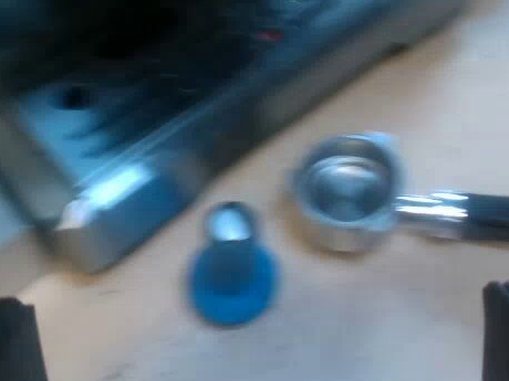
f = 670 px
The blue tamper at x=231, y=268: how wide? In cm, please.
4.5 cm.

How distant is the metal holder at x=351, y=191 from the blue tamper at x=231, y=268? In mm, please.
100 mm.

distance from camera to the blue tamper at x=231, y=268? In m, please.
0.315 m.

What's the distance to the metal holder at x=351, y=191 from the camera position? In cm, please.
38.1 cm.

